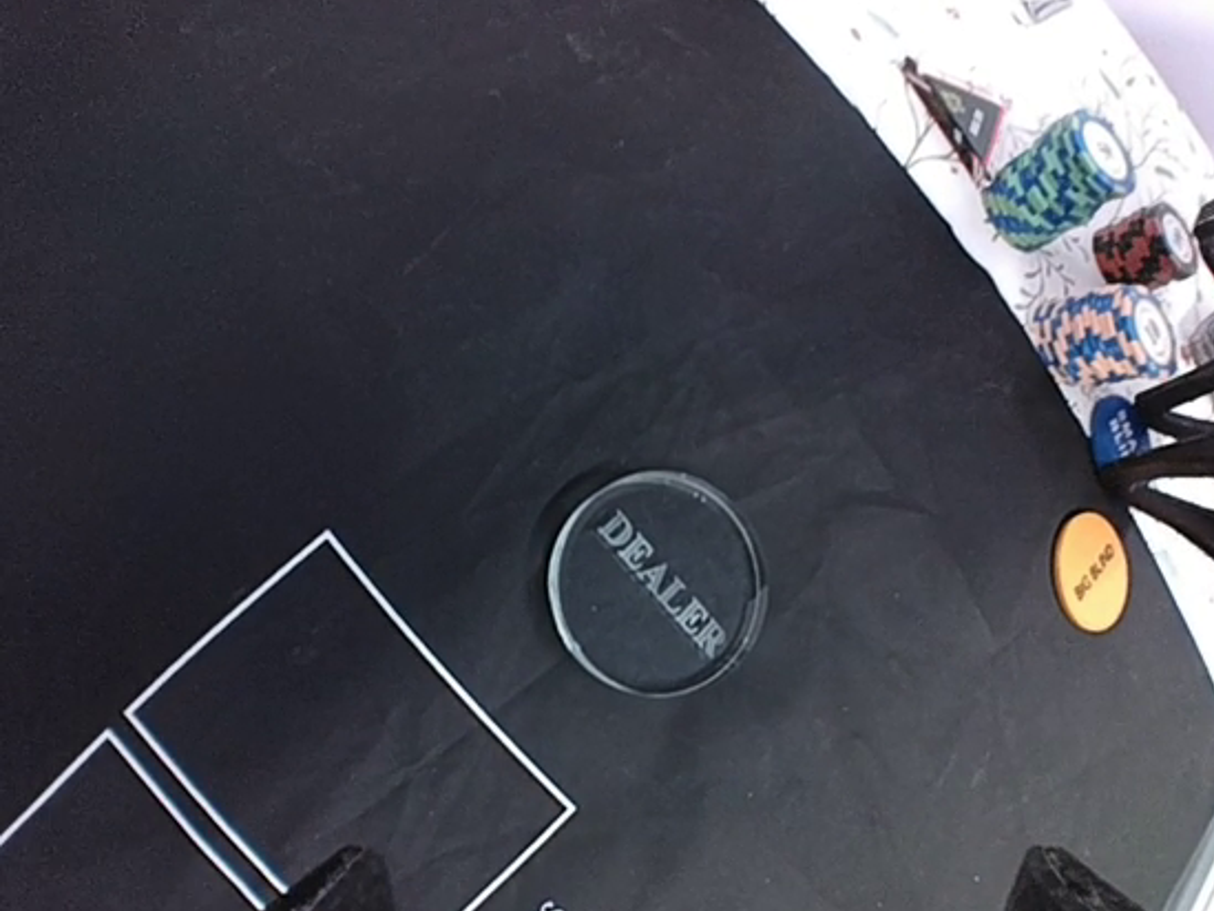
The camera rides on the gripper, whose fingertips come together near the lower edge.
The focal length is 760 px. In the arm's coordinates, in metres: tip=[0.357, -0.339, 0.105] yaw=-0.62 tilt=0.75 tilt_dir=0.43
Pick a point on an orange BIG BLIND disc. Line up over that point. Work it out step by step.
Orange BIG BLIND disc: at (1089, 560)
Where the gripper would land: (541, 786)
Error right in the image ≈ 0.218 m
Error up in the image ≈ 0.067 m
Image right, in the arm's axes = (cos(yaw), sin(yaw)) = (cos(-0.62), sin(-0.62)) = (0.814, -0.581)
Image up, in the arm's axes = (-sin(yaw), cos(yaw)) = (0.581, 0.814)
Move = error right × image right + error up × image up = 0.218 × (0.814, -0.581) + 0.067 × (0.581, 0.814) = (0.216, -0.072) m
New position = tip + move = (0.357, -0.339) + (0.216, -0.072) = (0.573, -0.411) m
Length of the move = √(0.216² + (-0.072)²) = 0.228 m
Lined up to begin with (within 0.02 m)? 0.228 ≥ 0.02, so no
